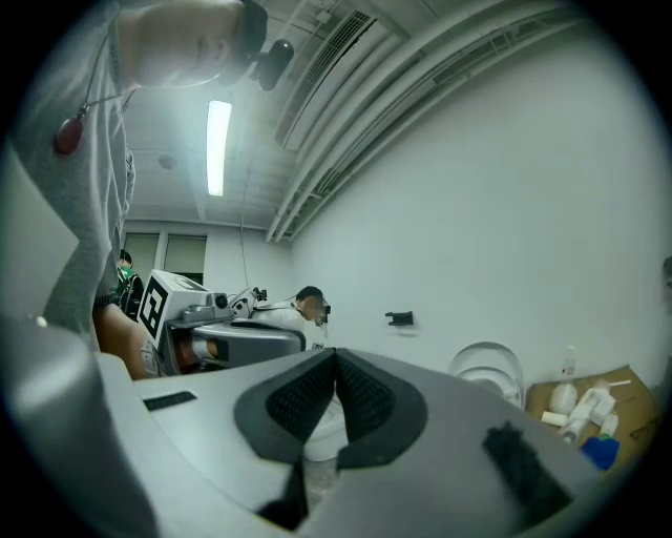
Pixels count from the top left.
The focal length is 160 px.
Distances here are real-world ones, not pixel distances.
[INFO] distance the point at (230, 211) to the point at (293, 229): 4.1 ft
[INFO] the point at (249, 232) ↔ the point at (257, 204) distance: 2.5 ft
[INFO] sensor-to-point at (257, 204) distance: 7.9 ft
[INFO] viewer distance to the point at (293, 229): 10.3 ft
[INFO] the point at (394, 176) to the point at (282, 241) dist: 8.5 ft
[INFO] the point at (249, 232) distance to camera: 9.6 ft
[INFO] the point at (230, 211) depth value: 8.0 ft
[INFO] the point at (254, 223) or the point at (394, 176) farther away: the point at (254, 223)
